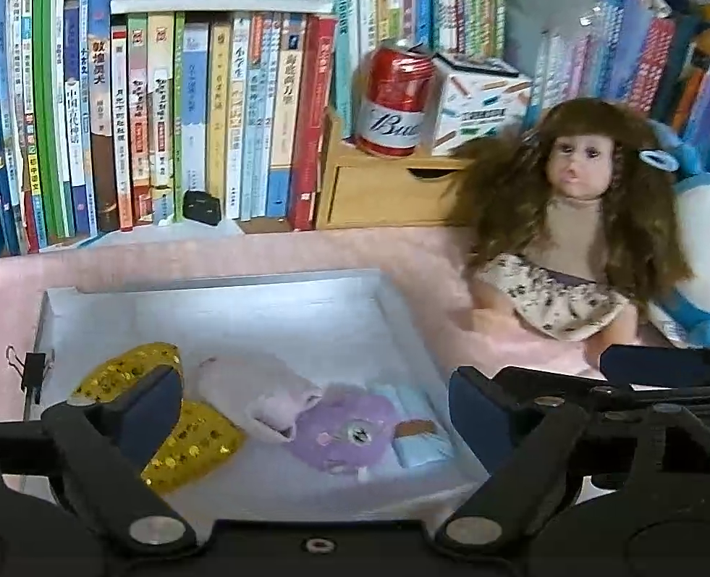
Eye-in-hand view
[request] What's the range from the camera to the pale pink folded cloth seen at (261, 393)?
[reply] 34 centimeters.
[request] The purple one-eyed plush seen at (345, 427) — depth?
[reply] 35 centimeters.
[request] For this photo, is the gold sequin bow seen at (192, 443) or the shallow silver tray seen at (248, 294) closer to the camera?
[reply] The gold sequin bow.
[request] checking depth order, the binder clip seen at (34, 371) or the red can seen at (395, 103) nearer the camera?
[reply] The binder clip.
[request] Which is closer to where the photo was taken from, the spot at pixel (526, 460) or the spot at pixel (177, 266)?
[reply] The spot at pixel (526, 460).
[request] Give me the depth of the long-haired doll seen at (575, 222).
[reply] 50 centimeters.
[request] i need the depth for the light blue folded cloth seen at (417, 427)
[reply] 39 centimeters.
